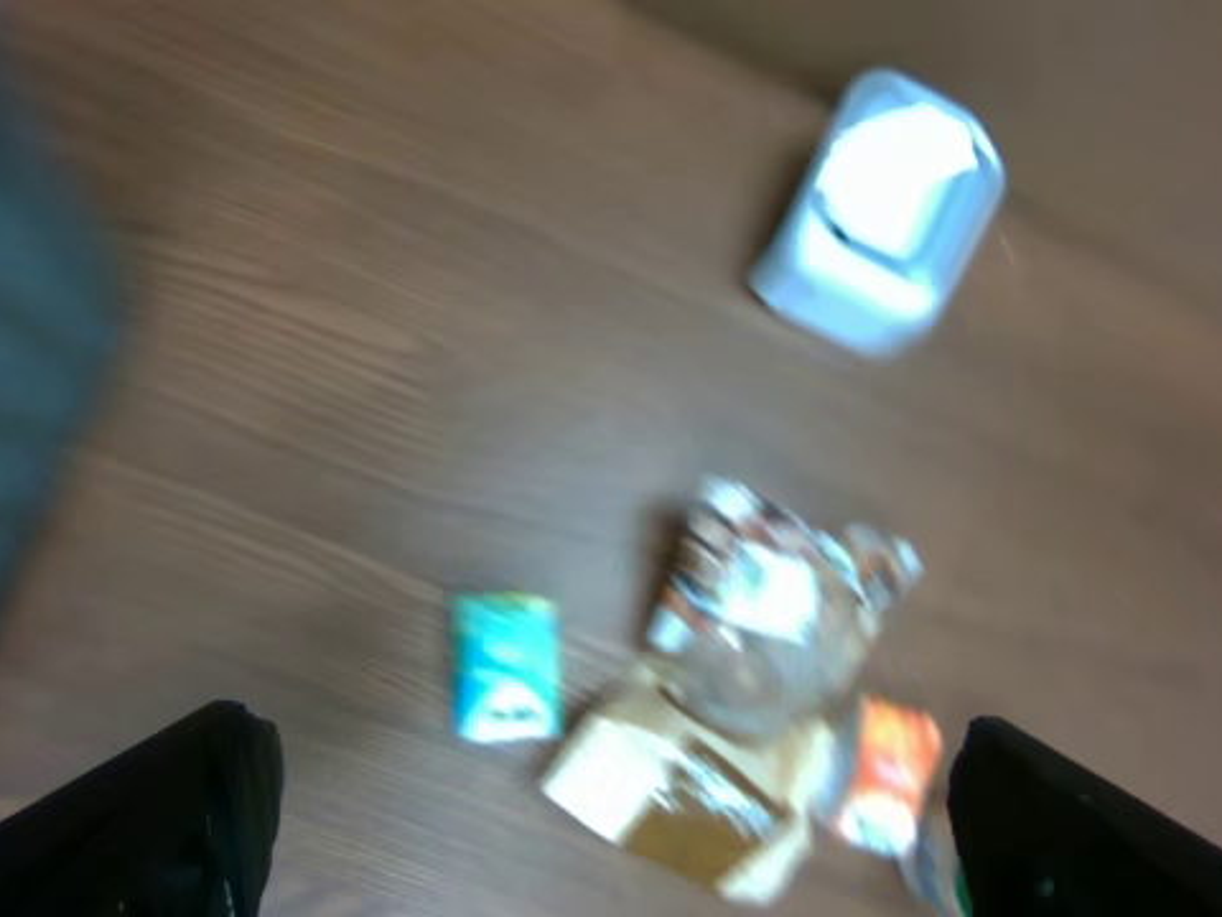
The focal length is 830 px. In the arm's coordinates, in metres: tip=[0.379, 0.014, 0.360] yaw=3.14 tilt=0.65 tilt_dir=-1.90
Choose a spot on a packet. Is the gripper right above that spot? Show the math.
Packet: at (507, 704)
Spot straight below the gripper: (445, 624)
Error right in the image ≈ 0.031 m
Error up in the image ≈ -0.039 m
Image right, in the arm's axes = (cos(yaw), sin(yaw)) = (cos(3.14), sin(3.14)) = (-1.000, 0.002)
Image up, in the arm's axes = (-sin(yaw), cos(yaw)) = (-0.002, -1.000)
Move = error right × image right + error up × image up = 0.031 × (-1.000, 0.002) + (-0.039) × (-0.002, -1.000) = (-0.031, 0.039) m
Goal = tip + move = (0.379, 0.014) + (-0.031, 0.039) = (0.348, 0.053) m
Length of the move = √((-0.031)² + 0.039²) = 0.050 m
Lined up (within 0.02 m)? 0.050 ≥ 0.02, so no
